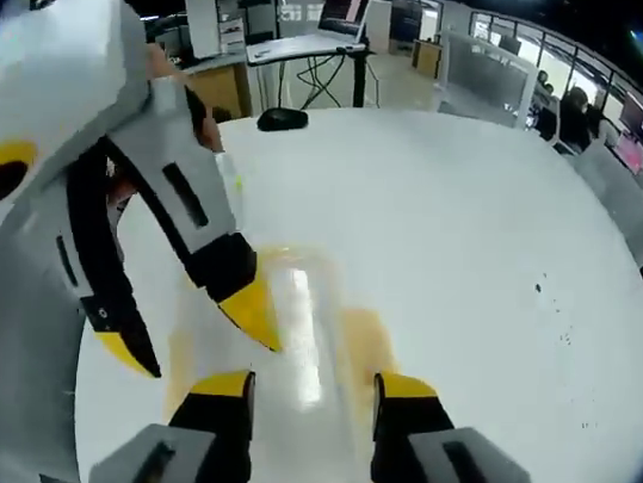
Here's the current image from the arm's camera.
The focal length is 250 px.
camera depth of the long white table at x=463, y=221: 0.292 m
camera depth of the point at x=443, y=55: 0.781 m
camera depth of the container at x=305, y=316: 0.221 m
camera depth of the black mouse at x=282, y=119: 0.437 m
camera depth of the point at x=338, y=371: 0.189 m
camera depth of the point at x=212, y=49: 1.370 m
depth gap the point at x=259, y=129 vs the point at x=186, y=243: 0.370 m
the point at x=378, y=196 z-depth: 0.320 m
